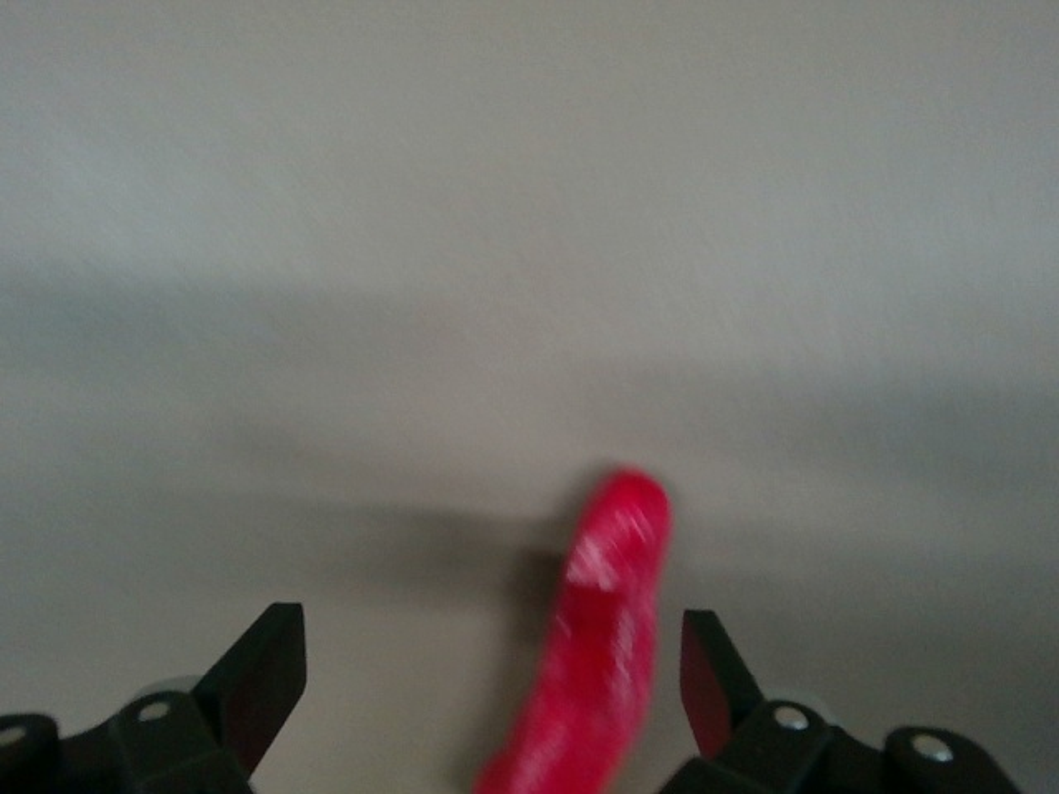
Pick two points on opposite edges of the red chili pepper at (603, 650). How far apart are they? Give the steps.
Physical size ≈ 3.5 cm
Opposite edges: (550, 629), (653, 670)
Apparent size = sqrt((653 - 550)^2 + (670 - 629)^2) = 111 px
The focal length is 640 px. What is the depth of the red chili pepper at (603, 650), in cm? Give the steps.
Depth = focal length * physical size / apparent size = 640 * 3.5 / 111 = 20.2 cm
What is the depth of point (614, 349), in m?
0.209
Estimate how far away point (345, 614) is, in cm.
22.2
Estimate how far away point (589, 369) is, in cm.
21.0
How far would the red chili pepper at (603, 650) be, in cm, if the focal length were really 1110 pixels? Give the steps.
Depth = focal length * physical size / apparent size = 1110 * 3.5 / 111 = 35.0 cm
